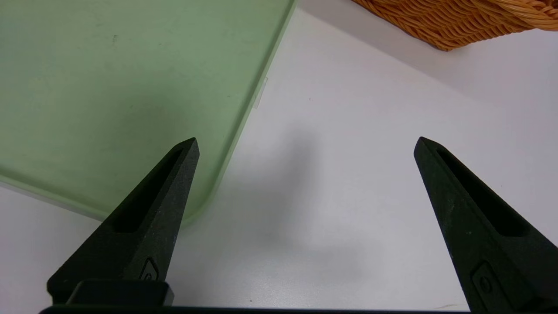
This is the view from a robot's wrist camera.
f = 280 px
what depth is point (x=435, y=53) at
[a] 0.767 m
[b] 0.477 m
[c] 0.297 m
c
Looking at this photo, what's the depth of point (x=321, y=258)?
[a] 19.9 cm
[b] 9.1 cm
a
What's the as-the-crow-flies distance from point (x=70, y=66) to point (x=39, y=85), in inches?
0.9 in
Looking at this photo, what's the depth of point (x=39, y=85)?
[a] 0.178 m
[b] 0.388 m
a
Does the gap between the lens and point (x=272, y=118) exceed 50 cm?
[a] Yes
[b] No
b
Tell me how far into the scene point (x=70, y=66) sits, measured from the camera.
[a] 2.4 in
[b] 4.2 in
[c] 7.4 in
c
